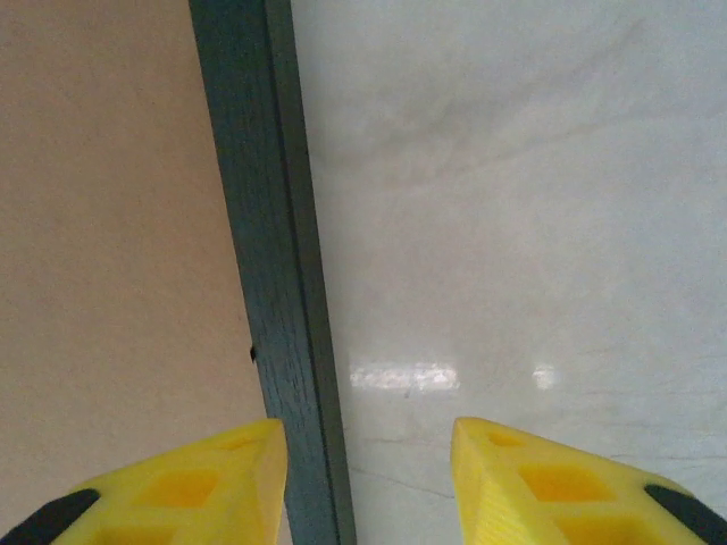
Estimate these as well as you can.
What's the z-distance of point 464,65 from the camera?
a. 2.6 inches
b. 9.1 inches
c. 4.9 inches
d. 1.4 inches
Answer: c. 4.9 inches
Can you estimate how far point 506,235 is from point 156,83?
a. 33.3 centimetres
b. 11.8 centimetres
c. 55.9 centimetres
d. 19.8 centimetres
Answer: b. 11.8 centimetres
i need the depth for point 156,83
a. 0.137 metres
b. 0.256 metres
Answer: a. 0.137 metres
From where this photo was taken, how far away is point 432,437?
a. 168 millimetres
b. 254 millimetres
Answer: a. 168 millimetres
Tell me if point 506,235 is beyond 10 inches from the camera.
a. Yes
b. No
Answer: b. No
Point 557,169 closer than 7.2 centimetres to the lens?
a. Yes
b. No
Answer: b. No
